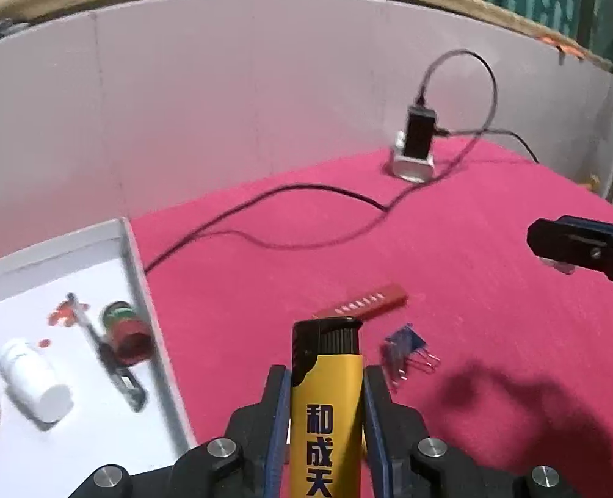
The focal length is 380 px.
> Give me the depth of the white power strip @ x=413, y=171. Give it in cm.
49.0
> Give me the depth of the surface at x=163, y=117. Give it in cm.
38.1
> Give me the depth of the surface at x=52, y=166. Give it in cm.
33.0
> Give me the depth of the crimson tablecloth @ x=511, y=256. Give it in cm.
35.9
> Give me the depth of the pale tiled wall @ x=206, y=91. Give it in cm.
39.4
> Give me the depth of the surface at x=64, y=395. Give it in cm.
19.5
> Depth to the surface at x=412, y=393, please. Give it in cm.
22.9
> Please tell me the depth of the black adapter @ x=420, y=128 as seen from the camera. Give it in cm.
45.9
